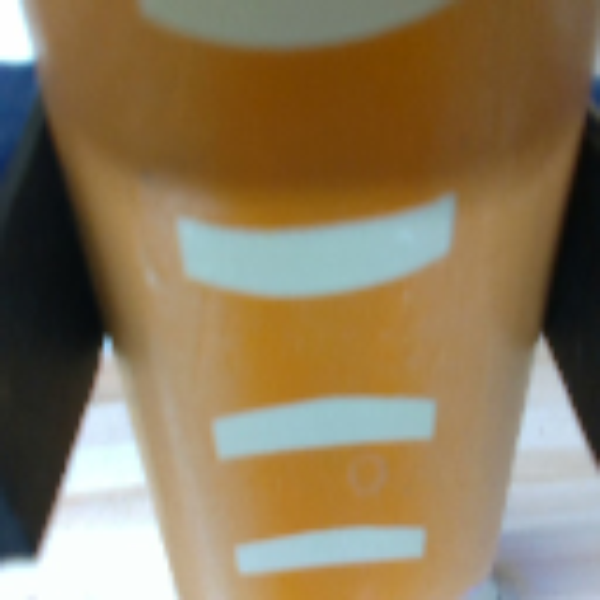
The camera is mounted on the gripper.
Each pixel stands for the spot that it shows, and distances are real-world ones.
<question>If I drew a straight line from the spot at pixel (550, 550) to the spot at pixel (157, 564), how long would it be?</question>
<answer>36.8 centimetres</answer>
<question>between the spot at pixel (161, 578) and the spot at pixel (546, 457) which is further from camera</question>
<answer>the spot at pixel (161, 578)</answer>
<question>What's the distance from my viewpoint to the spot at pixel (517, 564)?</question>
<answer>55.8 centimetres</answer>
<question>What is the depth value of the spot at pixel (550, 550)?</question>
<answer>54.6 centimetres</answer>
